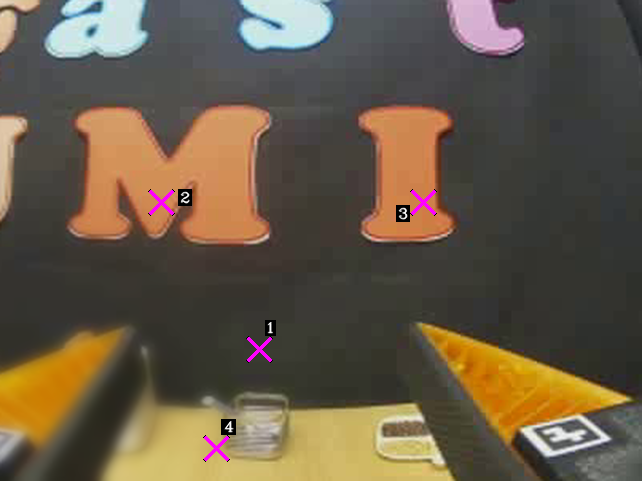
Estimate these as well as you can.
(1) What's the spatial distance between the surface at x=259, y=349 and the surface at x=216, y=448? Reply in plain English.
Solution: About 23.0 centimetres.
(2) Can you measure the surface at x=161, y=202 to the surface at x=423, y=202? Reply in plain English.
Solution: Somewhere around 45.5 centimetres.
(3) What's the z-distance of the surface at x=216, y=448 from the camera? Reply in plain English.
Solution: Close to 71.8 centimetres.
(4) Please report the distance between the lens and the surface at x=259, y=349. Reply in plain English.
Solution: It's 89.4 centimetres away.
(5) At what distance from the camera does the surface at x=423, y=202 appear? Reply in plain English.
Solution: Approximately 90.0 centimetres.
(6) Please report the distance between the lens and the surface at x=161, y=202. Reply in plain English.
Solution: Approximately 87.6 centimetres.
